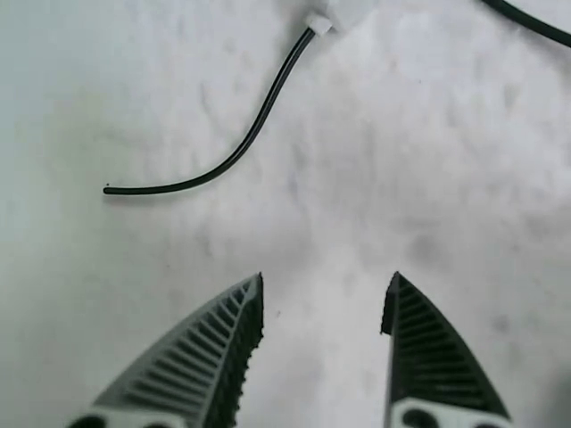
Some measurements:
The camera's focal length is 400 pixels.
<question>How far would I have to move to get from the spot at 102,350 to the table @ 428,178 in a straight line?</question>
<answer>14 centimeters</answer>
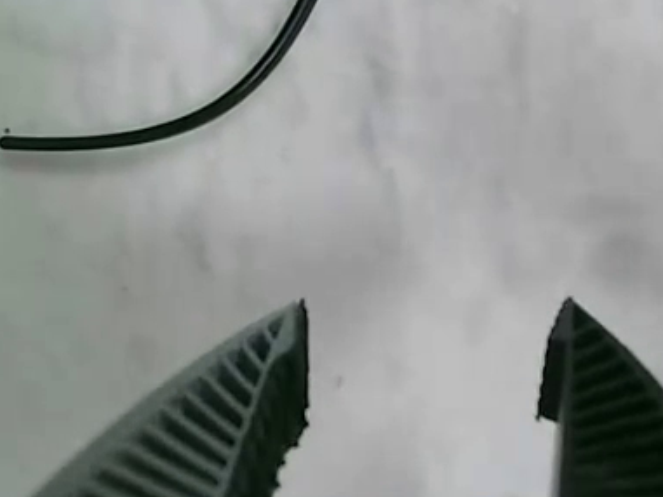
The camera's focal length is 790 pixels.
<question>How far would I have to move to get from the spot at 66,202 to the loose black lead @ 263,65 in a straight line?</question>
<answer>5 centimeters</answer>
